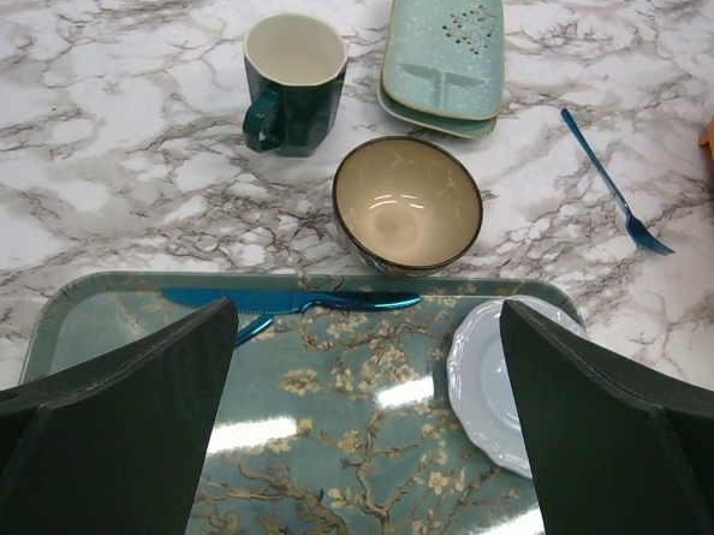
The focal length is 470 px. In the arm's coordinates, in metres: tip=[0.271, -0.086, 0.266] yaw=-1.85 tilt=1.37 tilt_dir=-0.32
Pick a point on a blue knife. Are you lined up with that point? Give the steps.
Blue knife: at (268, 303)
Where the gripper would land if lowered straight down: (318, 425)
Offset right in the image ≈ -0.048 m
Offset up in the image ≈ 0.094 m
Image right, in the arm's axes = (cos(yaw), sin(yaw)) = (cos(-1.85), sin(-1.85)) = (-0.276, -0.961)
Image up, in the arm's axes = (-sin(yaw), cos(yaw)) = (0.961, -0.276)
Move = offset right × image right + offset up × image up = -0.048 × (-0.276, -0.961) + 0.094 × (0.961, -0.276) = (0.104, 0.020) m
Goal = tip + move = (0.271, -0.086) + (0.104, 0.020) = (0.375, -0.066) m
Length of the move = √(0.104² + 0.020²) = 0.106 m
Lined up (within 0.02 m)? 0.106 ≥ 0.02, so no
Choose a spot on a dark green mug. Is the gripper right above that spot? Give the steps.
Dark green mug: at (295, 53)
Where the gripper would land if lowered straight down: (318, 425)
Offset right in the image ≈ -0.045 m
Offset up in the image ≈ 0.271 m
Image right, in the arm's axes = (cos(yaw), sin(yaw)) = (cos(-1.85), sin(-1.85)) = (-0.276, -0.961)
Image up, in the arm's axes = (-sin(yaw), cos(yaw)) = (0.961, -0.276)
Move = offset right × image right + offset up × image up = -0.045 × (-0.276, -0.961) + 0.271 × (0.961, -0.276) = (0.273, -0.032) m
Goal = tip + move = (0.271, -0.086) + (0.273, -0.032) = (0.544, -0.118) m
Length of the move = √(0.273² + (-0.032)²) = 0.275 m
Lined up (within 0.02 m)? 0.275 ≥ 0.02, so no
